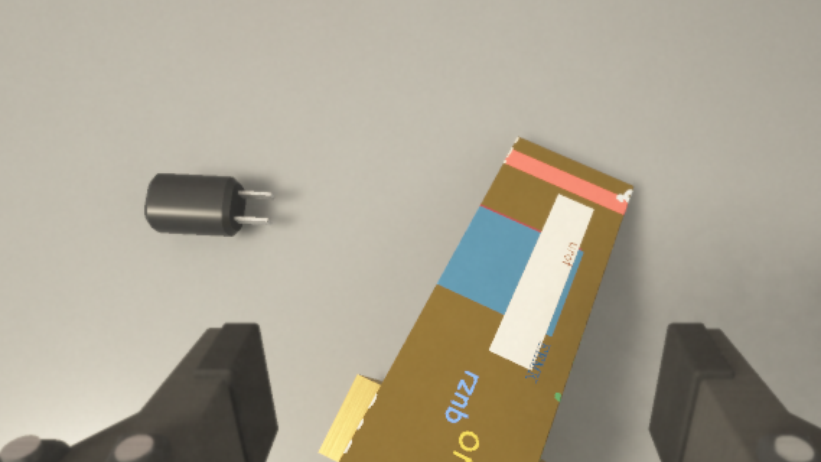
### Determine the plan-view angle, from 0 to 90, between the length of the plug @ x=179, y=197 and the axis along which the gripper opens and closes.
roughly 3 degrees

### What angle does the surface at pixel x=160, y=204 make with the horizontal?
roughly 5 degrees

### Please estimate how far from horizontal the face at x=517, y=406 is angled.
roughly 23 degrees

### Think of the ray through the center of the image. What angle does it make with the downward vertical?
roughly 17 degrees

